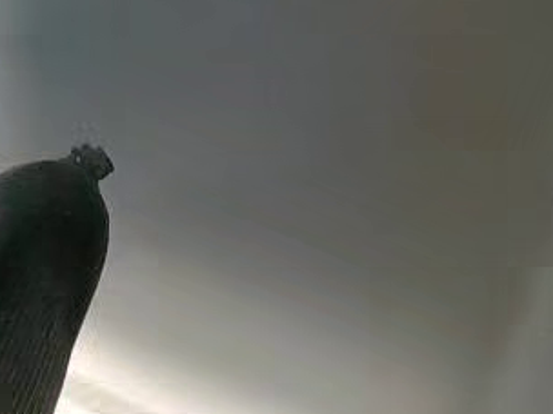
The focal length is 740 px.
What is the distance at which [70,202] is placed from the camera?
87 mm

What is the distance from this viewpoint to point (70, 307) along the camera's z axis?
88mm

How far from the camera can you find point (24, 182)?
86mm

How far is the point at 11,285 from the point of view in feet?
0.234
